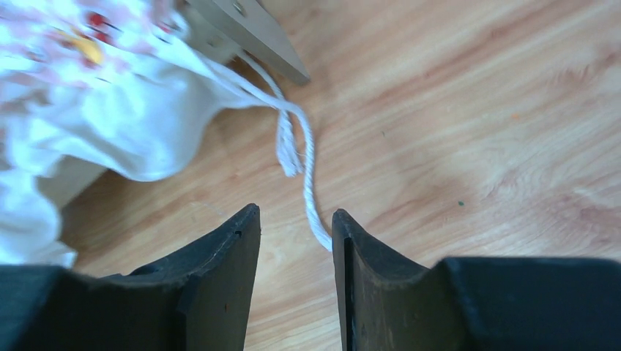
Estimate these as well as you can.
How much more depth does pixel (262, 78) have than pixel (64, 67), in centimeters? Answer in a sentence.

The camera's distance to pixel (262, 78) is greater than its distance to pixel (64, 67) by 9.1cm.

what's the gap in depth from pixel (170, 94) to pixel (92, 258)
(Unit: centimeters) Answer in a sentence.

Depth-wise, pixel (92, 258) exceeds pixel (170, 94) by 20.1cm.

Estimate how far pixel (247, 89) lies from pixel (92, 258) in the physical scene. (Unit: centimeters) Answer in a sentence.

The 3D distance between pixel (92, 258) and pixel (247, 89) comes to 36.6cm.

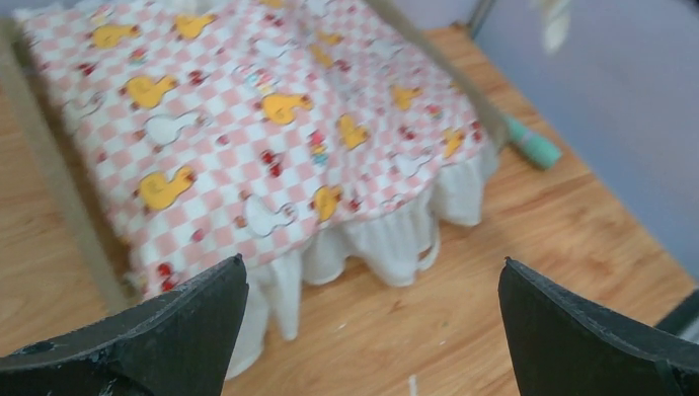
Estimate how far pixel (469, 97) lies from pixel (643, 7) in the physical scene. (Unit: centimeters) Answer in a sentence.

The 3D distance between pixel (643, 7) and pixel (469, 97) comes to 39.6cm.

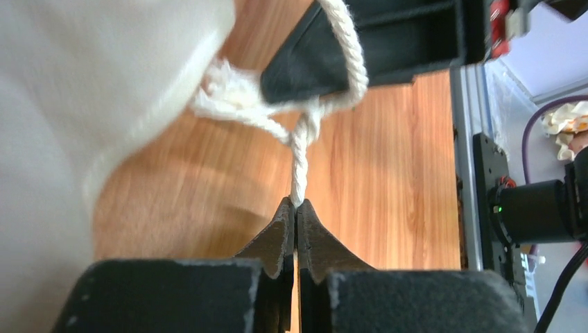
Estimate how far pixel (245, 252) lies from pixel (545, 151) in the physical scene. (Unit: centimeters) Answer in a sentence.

The 3D distance between pixel (545, 151) and pixel (245, 252) comes to 64.1cm.

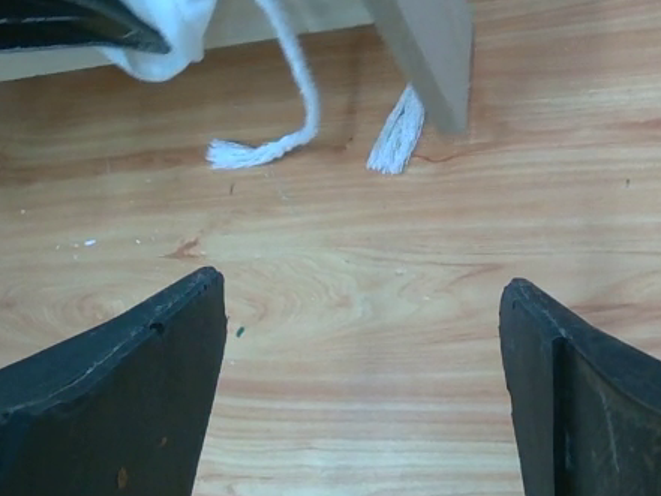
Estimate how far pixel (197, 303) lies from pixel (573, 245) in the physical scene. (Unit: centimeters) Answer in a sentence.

The 3D distance between pixel (573, 245) and pixel (197, 303) comes to 22.6cm.

